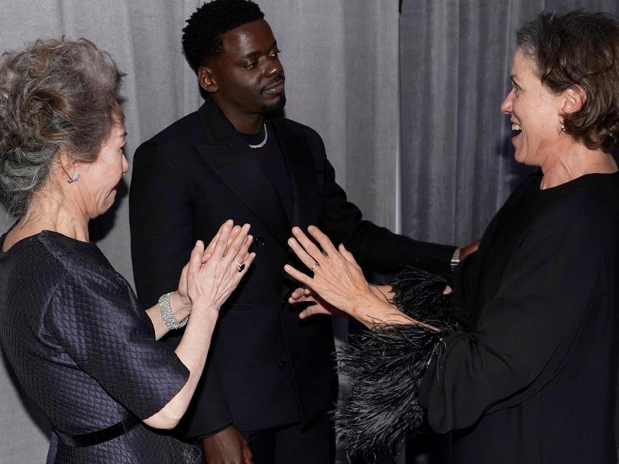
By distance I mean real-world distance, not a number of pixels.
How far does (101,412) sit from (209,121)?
826 millimetres

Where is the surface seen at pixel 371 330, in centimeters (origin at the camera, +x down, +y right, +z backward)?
(22, 14, -158)

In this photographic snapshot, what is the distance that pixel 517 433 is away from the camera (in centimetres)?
147

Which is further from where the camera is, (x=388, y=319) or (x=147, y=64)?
(x=147, y=64)

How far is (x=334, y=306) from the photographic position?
5.56 feet

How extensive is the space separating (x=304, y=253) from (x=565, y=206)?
58 cm

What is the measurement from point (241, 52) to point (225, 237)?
59 cm

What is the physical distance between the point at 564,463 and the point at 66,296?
40.4 inches

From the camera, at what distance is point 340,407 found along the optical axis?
5.71 feet

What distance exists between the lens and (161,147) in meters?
1.79

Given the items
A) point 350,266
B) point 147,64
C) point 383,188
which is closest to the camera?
point 350,266

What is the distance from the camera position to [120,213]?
2105 millimetres

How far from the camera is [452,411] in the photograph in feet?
4.49

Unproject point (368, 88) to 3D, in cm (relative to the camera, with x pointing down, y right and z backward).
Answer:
(-49, 20, -249)

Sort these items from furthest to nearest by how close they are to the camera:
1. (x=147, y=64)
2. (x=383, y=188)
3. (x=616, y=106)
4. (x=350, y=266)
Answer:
1. (x=383, y=188)
2. (x=147, y=64)
3. (x=350, y=266)
4. (x=616, y=106)

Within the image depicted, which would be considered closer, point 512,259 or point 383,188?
point 512,259

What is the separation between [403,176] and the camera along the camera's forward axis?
2646mm

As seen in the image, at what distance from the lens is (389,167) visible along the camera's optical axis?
2.54m

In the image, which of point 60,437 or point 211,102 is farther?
point 211,102

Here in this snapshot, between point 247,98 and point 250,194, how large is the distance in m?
0.25

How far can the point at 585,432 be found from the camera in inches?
57.5

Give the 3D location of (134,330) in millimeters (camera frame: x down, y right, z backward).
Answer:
(176, -311, -1275)

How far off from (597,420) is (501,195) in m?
1.42
